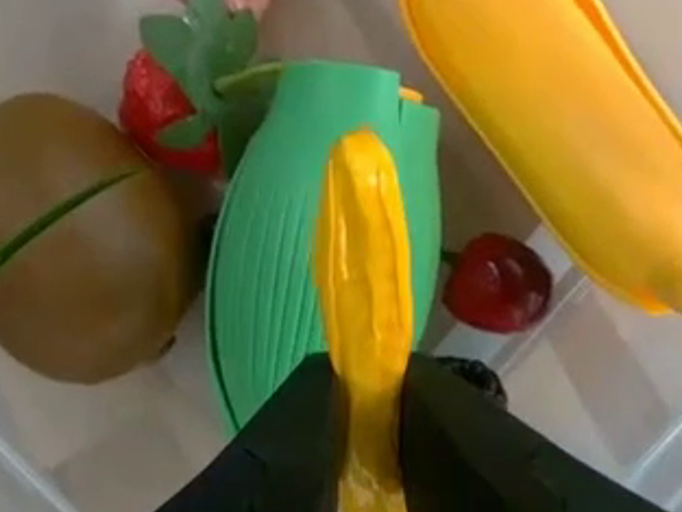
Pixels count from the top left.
* **the thin yellow strip at <358, 295> distance from viewpoint:** 9.6cm
* **straight-line distance pixel <558, 151> to the thin yellow strip at <358, 295>:** 6.1cm
* **nearer to lens (pixel <249, 493> / pixel <558, 151>):** pixel <249, 493>
* **pixel <96, 5> minus pixel <626, 221> depth:** 5.1cm
